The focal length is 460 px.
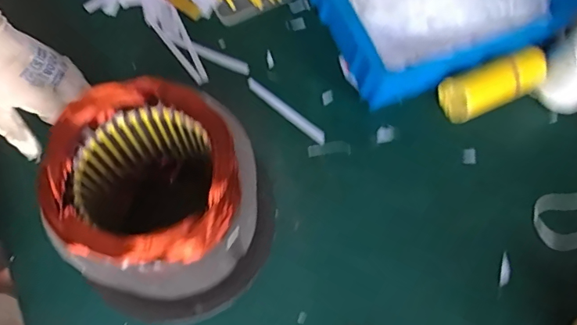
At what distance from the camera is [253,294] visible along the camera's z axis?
1.526 feet

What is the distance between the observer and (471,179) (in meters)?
0.524

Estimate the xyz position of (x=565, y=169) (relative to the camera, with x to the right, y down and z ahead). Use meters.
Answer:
(0.318, 0.008, 0.533)

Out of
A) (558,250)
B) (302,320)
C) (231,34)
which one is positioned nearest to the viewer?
(302,320)

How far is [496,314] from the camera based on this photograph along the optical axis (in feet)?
1.545

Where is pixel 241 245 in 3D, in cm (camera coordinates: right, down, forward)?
(-4.3, 7.6, 42.3)

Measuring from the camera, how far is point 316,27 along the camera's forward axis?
0.585 metres

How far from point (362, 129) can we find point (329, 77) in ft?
0.256

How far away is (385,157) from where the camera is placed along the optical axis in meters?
0.528

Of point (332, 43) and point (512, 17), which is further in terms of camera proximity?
point (332, 43)

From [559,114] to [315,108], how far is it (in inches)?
11.79

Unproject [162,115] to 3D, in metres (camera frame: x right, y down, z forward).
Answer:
(-0.100, -0.037, 0.368)

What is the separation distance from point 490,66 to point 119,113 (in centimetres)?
40.7

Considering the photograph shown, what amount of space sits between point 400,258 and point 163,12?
0.405 m

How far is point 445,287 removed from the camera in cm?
47.5

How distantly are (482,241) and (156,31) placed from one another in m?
0.445

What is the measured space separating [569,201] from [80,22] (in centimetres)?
62.6

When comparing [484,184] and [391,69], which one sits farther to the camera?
[484,184]

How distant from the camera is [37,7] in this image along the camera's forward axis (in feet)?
1.953

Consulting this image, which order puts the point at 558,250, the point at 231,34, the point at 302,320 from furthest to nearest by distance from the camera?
1. the point at 231,34
2. the point at 558,250
3. the point at 302,320

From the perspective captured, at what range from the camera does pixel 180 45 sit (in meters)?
0.560

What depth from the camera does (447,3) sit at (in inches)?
18.71

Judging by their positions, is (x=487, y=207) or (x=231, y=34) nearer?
(x=487, y=207)
